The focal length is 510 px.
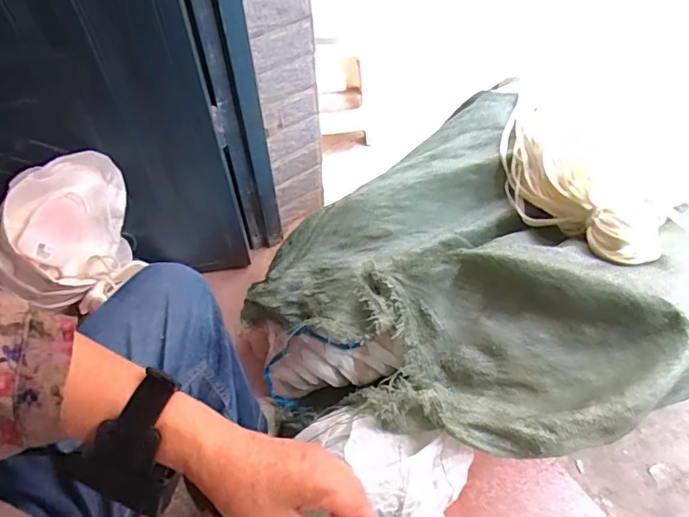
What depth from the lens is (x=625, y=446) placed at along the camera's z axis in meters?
0.90

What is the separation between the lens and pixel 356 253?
2.738ft

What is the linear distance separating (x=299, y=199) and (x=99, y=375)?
87.0 cm

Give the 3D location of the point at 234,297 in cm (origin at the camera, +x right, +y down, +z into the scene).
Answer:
(-23.3, 8.4, 107.9)

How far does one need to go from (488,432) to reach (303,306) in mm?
344

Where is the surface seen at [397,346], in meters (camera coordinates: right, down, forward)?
(0.082, 0.136, 0.786)

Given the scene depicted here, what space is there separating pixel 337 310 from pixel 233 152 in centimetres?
35.8

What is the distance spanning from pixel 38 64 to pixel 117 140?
14.7 cm

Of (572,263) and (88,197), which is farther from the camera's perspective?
(88,197)

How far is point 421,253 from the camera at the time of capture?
0.80m

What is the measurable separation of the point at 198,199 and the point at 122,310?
41.8 centimetres

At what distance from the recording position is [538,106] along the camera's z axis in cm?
84.6

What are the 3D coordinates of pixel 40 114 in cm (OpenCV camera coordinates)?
(-43.0, -20.3, 71.9)

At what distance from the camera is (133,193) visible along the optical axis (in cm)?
86.6

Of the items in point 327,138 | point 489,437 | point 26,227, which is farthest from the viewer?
point 327,138

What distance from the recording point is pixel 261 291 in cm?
83.0

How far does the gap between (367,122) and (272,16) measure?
2.137 feet

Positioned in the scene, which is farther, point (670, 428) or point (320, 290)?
point (670, 428)

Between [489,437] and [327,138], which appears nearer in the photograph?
[489,437]

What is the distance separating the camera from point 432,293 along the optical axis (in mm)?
760

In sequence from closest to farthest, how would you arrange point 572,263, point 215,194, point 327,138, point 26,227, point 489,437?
point 489,437
point 572,263
point 26,227
point 215,194
point 327,138

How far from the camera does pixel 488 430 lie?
0.58 m

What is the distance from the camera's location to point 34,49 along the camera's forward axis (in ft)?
2.13
